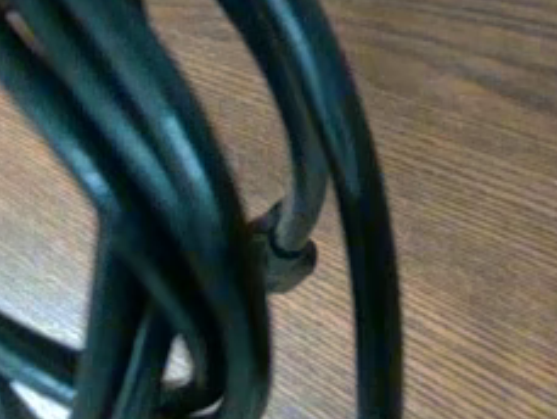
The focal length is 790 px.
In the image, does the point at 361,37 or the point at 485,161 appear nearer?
the point at 485,161

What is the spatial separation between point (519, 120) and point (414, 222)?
41mm

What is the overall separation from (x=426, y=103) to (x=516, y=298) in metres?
0.067

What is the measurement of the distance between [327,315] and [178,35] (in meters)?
0.134

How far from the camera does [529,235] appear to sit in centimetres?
22.3

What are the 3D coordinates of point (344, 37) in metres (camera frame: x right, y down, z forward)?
(0.022, -0.058, 0.274)

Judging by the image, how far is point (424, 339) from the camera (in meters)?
0.226

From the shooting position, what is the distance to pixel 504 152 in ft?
0.767

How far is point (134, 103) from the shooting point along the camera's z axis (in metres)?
0.095

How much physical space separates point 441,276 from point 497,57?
0.226ft

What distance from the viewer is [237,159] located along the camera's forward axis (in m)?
0.277

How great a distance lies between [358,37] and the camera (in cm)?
27.1

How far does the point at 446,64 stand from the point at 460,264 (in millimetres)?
65

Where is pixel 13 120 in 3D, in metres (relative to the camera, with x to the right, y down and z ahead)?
(-0.118, -0.040, 0.342)

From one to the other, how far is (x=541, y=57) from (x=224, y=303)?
17.0cm

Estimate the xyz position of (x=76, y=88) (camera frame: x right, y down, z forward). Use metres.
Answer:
(-0.025, -0.015, 0.096)

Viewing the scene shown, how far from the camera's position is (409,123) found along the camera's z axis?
25.1cm

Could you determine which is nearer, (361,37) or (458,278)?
(458,278)

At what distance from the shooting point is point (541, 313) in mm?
214

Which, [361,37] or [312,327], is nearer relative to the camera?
[312,327]

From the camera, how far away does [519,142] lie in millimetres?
233
